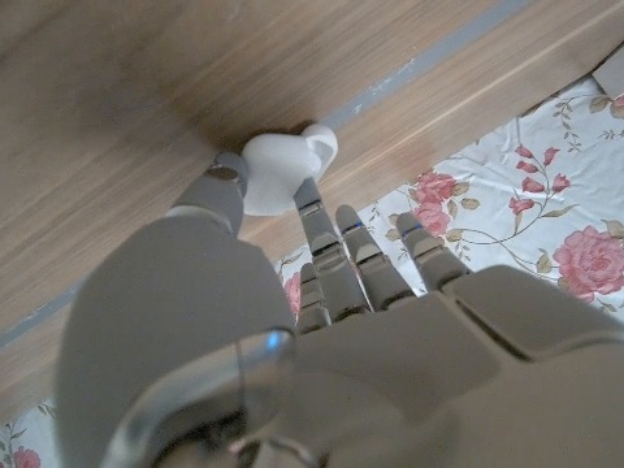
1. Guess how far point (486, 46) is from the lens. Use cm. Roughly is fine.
Point (486, 46) has a depth from the camera of 19 cm.
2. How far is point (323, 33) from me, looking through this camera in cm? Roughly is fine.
The picture puts point (323, 33) at a depth of 11 cm.
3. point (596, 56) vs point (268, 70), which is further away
Between point (596, 56) and point (268, 70), the more distant from the lens is point (596, 56).
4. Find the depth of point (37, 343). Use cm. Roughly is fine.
The distance between the lens and point (37, 343) is 25 cm.
